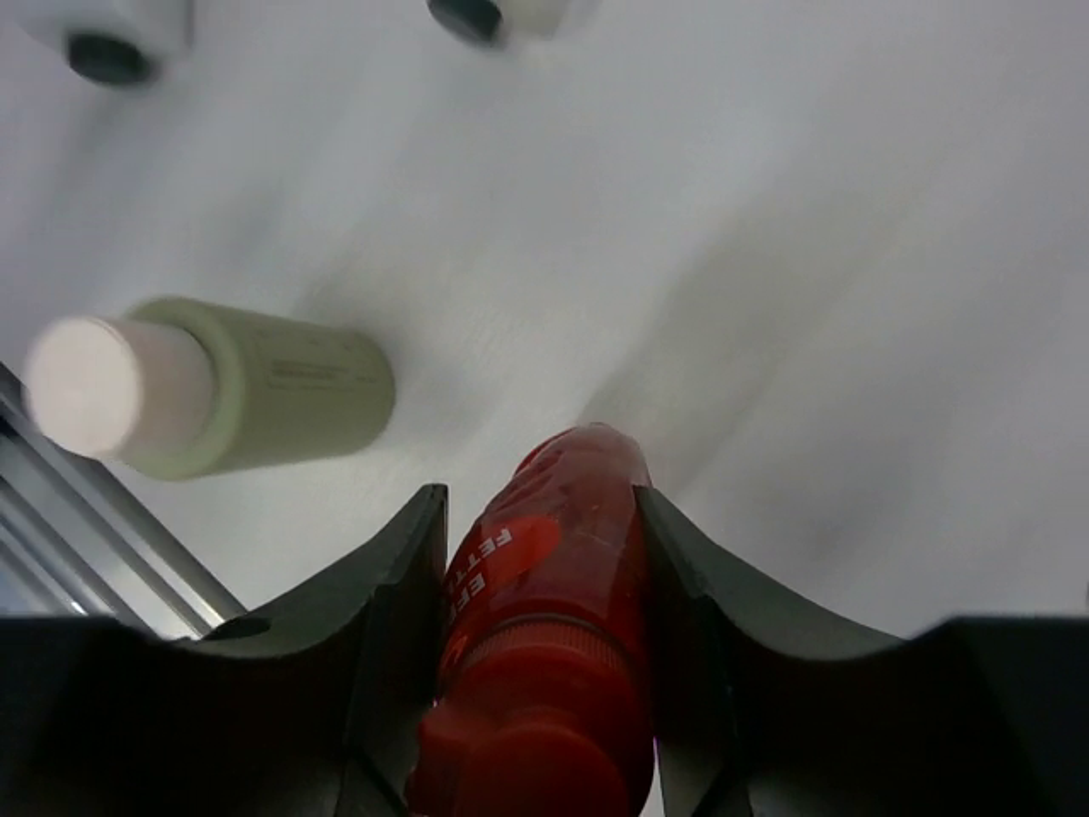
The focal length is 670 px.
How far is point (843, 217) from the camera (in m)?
0.305
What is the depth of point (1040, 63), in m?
0.286
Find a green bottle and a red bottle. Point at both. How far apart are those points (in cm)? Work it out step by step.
Green bottle: at (188, 390), depth: about 22.4 cm
Red bottle: at (535, 731), depth: about 7.6 cm
Offset across the image: about 12.9 cm
Depth offset = 22.4 - 7.6 = 14.8 cm
Straight-line distance = sqrt(offset across the image^2 + depth offset^2) = sqrt(12.9^2 + 14.8^2) = 19.6 cm
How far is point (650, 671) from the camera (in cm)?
10.7
